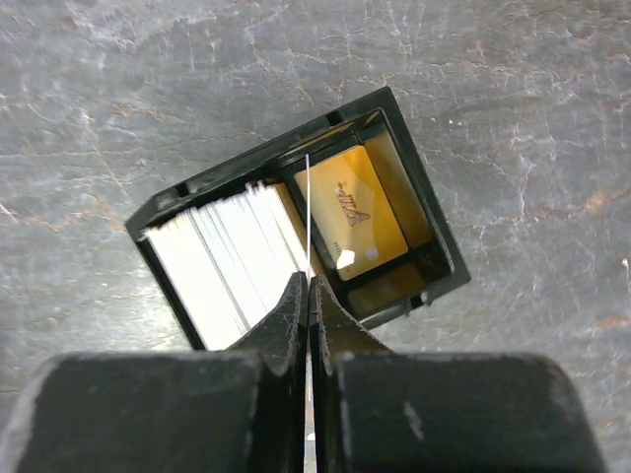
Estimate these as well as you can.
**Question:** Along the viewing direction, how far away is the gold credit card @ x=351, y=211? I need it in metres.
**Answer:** 0.282 m

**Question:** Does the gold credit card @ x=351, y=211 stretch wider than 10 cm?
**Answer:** no

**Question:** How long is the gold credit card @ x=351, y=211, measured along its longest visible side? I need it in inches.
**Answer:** 3.4 in

